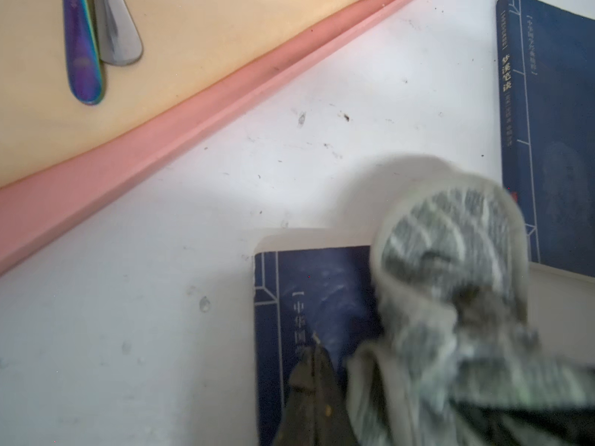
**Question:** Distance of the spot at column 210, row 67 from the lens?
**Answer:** Around 11.5 centimetres.

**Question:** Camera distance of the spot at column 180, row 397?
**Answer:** Looks like 9.4 centimetres.

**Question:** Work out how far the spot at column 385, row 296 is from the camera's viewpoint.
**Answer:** The camera is 9.4 centimetres from the spot at column 385, row 296.

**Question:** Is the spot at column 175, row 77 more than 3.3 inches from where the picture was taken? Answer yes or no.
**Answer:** yes

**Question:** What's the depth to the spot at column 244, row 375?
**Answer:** 9.9 centimetres, roughly.

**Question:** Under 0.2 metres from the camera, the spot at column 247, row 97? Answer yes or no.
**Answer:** yes

